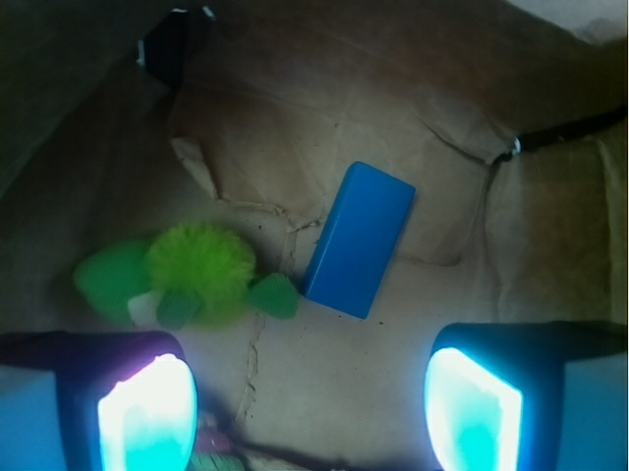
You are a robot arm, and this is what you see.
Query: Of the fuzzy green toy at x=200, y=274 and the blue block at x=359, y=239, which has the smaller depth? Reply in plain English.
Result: The fuzzy green toy is closer.
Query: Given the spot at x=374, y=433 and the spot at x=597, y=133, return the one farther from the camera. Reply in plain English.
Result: The spot at x=374, y=433, I'd say.
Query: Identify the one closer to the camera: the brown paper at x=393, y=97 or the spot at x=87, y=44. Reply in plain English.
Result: I'd say the spot at x=87, y=44.
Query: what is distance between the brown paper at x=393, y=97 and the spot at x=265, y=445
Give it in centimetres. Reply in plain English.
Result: Roughly 17.0 centimeters.
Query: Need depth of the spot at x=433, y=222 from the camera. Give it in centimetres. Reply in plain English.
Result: Approximately 15.3 centimeters.
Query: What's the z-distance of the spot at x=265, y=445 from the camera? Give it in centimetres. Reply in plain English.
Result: 14.0 centimeters.
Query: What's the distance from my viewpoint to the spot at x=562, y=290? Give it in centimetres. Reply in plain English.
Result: The depth is 12.2 centimeters.
